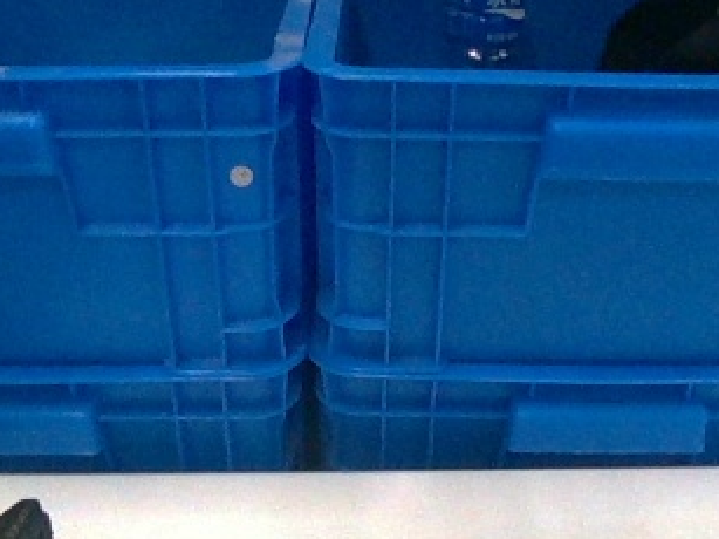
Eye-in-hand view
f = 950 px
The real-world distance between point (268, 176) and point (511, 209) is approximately 0.114 meters.
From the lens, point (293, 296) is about 0.483 meters away.
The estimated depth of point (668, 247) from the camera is 0.456 meters.
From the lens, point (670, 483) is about 0.488 meters away.
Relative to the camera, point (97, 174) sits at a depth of 0.431 meters.
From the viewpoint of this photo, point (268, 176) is 0.438 meters away.
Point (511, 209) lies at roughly 0.446 meters from the camera.
